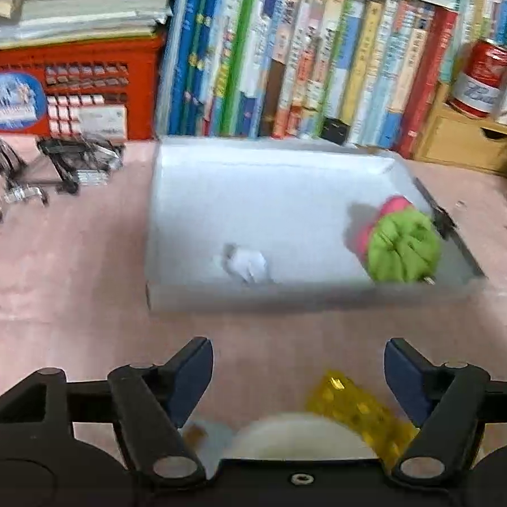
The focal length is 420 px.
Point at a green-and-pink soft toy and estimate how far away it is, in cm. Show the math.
Location: (399, 247)
Opposite edges: (371, 224), (433, 274)
Size in the image = √((433 − 371)² + (274 − 224)²) = 80 px
Real size ≈ 7.3 cm
Depth = focal length × real size ÷ size in the image = 420 × 7.3 ÷ 80 = 38.3 cm
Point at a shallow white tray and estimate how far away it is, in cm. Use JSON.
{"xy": [293, 202], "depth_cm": 45.4}
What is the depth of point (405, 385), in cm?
12.0
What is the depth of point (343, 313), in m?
0.35
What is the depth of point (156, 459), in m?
0.06
